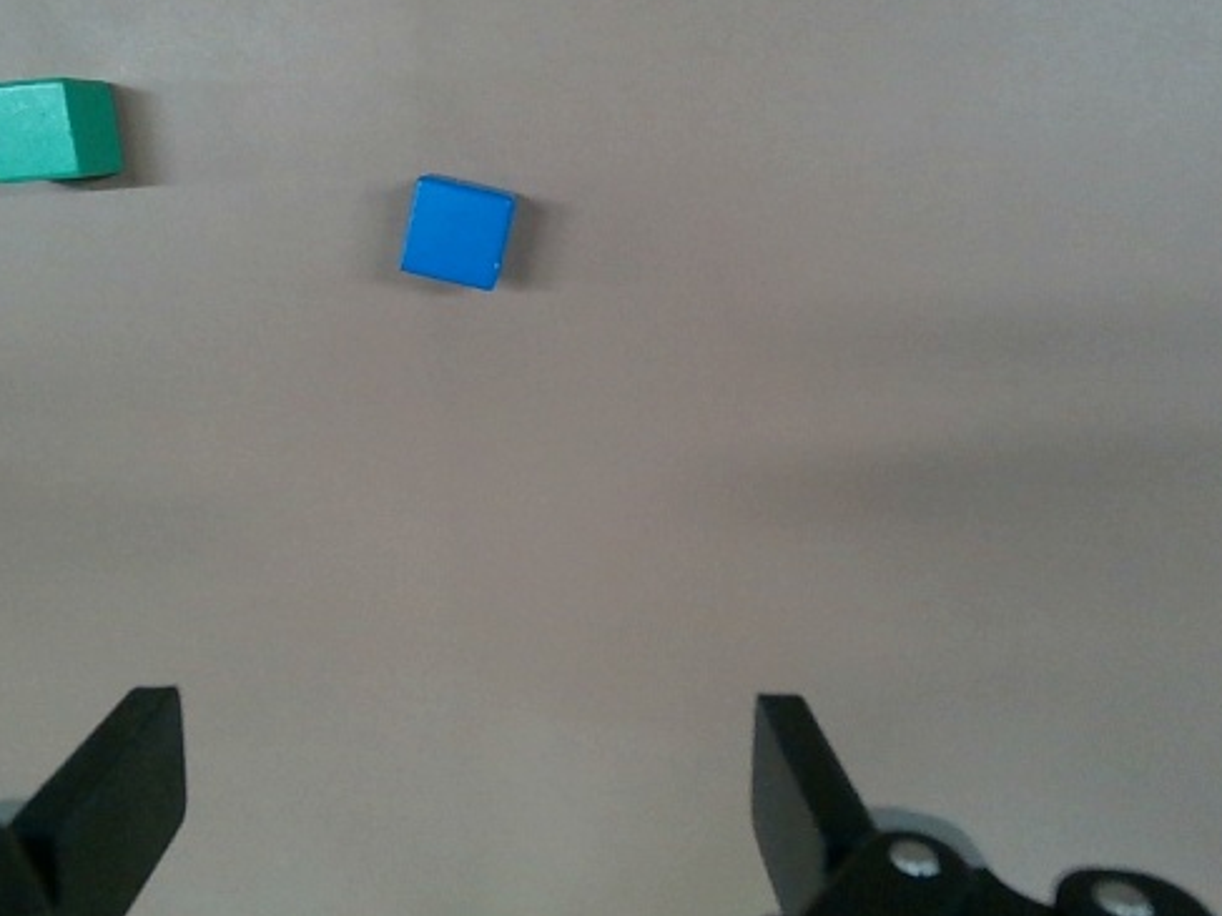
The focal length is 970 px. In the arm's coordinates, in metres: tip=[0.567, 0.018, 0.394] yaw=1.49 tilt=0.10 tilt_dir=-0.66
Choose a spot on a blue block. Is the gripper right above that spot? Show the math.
Blue block: pixel (462, 222)
Going straight down, the gripper lands at: (556, 328)
Error right in the picture ≈ -0.045 m
Error up in the picture ≈ 0.064 m
Picture right, in the arm's axes = (cos(yaw), sin(yaw)) = (cos(1.49), sin(1.49)) = (0.081, 0.997)
Picture up, in the arm's axes = (-sin(yaw), cos(yaw)) = (-0.997, 0.081)
Move = error right × picture right + error up × picture up = -0.045 × (0.081, 0.997) + 0.064 × (-0.997, 0.081) = (-0.067, -0.040) m
Goal = tip + move = (0.567, 0.018) + (-0.067, -0.040) = (0.500, -0.022) m
Length of the move = √((-0.067)² + (-0.040)²) = 0.078 m
Lined up (within 0.02 m)? 0.078 ≥ 0.02, so no
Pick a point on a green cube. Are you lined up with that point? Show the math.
Green cube: pixel (48, 129)
Going straight down, the gripper lands at: (556, 328)
Error right in the picture ≈ -0.258 m
Error up in the picture ≈ 0.115 m
Picture right, in the arm's axes = (cos(yaw), sin(yaw)) = (cos(1.49), sin(1.49)) = (0.081, 0.997)
Picture up, in the arm's axes = (-sin(yaw), cos(yaw)) = (-0.997, 0.081)
Move = error right × picture right + error up × picture up = -0.258 × (0.081, 0.997) + 0.115 × (-0.997, 0.081) = (-0.136, -0.248) m
Goal = tip + move = (0.567, 0.018) + (-0.136, -0.248) = (0.431, -0.230) m
Length of the move = √((-0.136)² + (-0.248)²) = 0.283 m
Lined up (within 0.02 m)? 0.283 ≥ 0.02, so no
